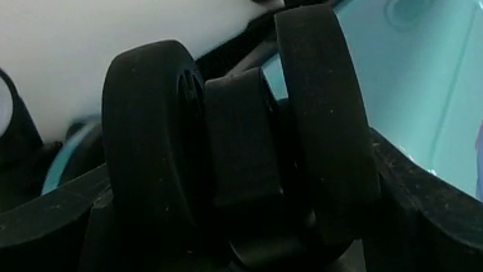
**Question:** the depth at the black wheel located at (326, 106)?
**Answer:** 10.0cm

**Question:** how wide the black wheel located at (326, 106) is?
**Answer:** 1.4cm

